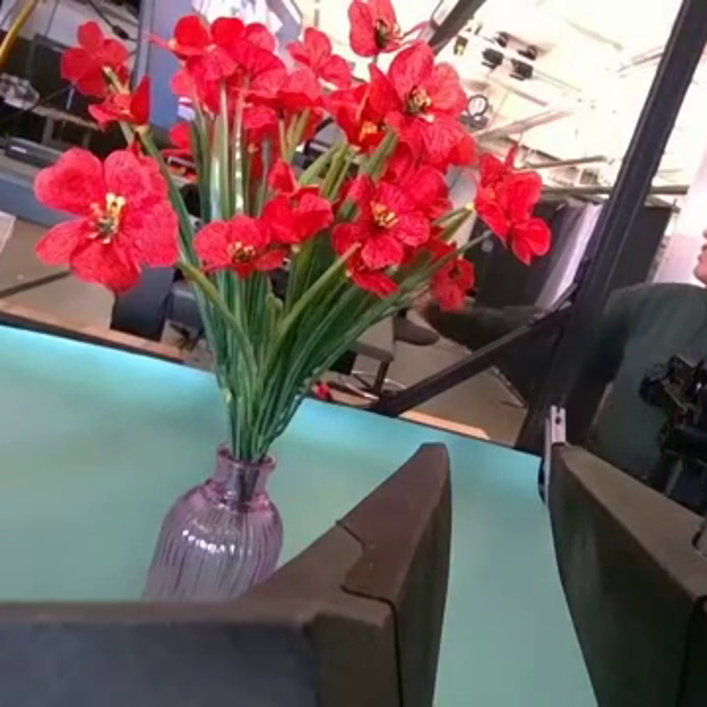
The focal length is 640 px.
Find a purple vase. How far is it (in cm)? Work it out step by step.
Pixel: (218, 543)
Opposite edges: (166, 518), (278, 545)
Span in the image = √((278 − 166)² + (545 − 518)²) = 115 px
Real span ≈ 5.7 cm
Depth = focal length × real span ÷ span in the image = 640 × 5.7 ÷ 115 = 31.7 cm
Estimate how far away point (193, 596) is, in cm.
30.5
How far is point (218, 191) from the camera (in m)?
0.280
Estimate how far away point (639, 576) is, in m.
0.069
